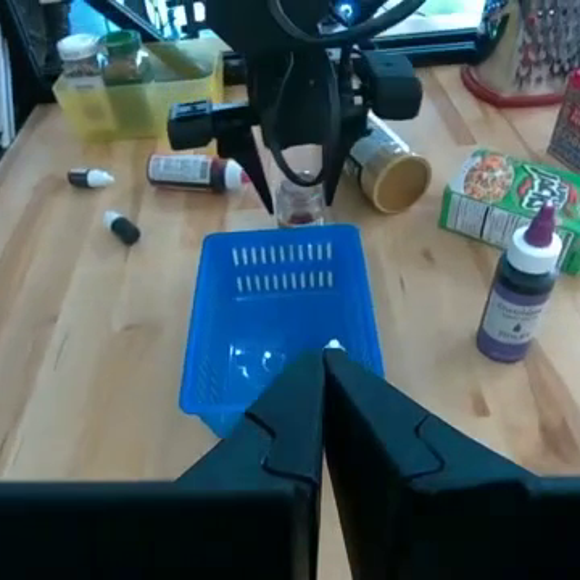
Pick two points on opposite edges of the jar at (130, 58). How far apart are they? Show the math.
True size ~ 4.2 cm
Endpoints: (108, 58), (149, 58)
Size in pixels = 149 - 108 = 41 px
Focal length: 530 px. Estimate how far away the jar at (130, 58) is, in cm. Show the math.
Distance from the camera = focal length * true size / size in pixels = 530 * 4.2 / 41 = 54.3 cm
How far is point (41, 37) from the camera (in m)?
0.680
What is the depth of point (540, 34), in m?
0.563
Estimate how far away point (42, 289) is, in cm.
44.5
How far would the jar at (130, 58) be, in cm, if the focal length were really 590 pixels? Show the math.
Distance from the camera = focal length * true size / size in pixels = 590 * 4.2 / 41 = 60.4 cm
